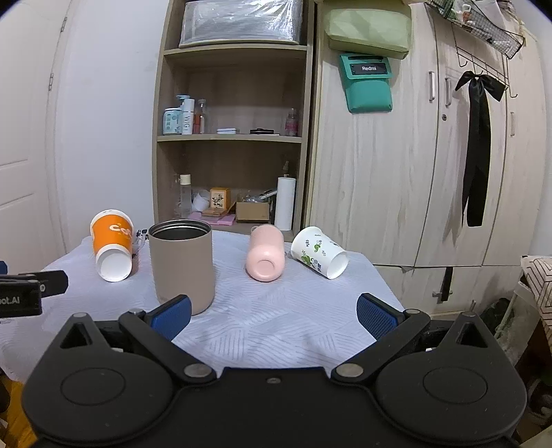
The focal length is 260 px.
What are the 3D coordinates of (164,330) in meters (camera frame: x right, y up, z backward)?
(-0.047, -0.039, -0.096)

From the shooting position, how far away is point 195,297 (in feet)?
0.920

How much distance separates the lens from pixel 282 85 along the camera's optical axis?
0.885 metres

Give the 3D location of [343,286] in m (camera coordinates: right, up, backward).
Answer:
(0.106, -0.075, -0.382)

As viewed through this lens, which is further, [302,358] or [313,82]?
[313,82]

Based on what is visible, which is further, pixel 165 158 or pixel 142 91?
pixel 142 91

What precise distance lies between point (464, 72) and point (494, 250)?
701 mm

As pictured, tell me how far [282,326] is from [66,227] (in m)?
1.549

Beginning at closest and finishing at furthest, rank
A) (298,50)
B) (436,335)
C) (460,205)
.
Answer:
(436,335)
(298,50)
(460,205)

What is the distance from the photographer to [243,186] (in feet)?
3.397

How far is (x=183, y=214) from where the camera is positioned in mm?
931

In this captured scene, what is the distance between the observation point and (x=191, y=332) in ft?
0.851

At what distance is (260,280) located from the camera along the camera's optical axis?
1.240ft

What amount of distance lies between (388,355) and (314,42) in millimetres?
853

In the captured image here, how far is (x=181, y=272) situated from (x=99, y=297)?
153 mm

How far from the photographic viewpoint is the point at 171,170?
2.820 feet

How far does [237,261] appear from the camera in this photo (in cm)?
43.3

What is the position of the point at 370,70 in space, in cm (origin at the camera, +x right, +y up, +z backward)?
(25.2, 44.3, -53.3)

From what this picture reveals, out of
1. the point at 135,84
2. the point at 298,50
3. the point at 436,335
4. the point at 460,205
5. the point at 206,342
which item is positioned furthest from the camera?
the point at 135,84

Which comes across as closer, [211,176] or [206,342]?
[206,342]

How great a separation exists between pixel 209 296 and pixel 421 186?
27.16 inches

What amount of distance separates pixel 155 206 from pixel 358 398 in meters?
0.868

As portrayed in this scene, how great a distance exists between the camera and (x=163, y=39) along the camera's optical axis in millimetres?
585
